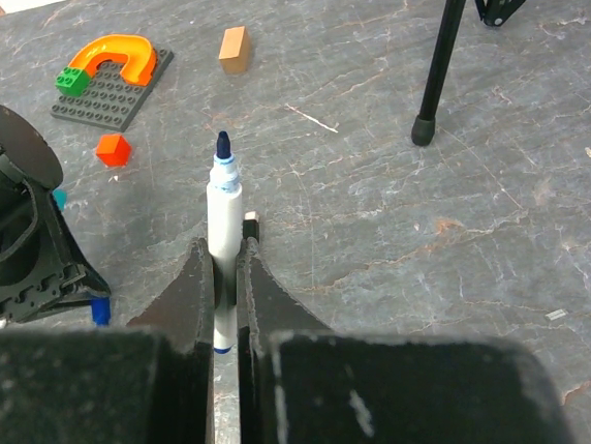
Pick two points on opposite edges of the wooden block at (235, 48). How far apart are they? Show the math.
Actual size ≈ 5.6 cm
Edge pixels: (235, 27), (235, 74)
Size in pixels = 74 - 27 = 47 px
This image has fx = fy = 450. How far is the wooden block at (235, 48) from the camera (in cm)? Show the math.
Distance from the camera = focal length · actual size / size in pixels = 450 · 5.6 / 47 = 53.6 cm
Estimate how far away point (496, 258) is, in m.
0.33
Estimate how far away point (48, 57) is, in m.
0.67
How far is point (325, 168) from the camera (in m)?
0.41
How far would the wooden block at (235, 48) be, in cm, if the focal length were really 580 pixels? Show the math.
Distance from the camera = focal length · actual size / size in pixels = 580 · 5.6 / 47 = 69.1 cm
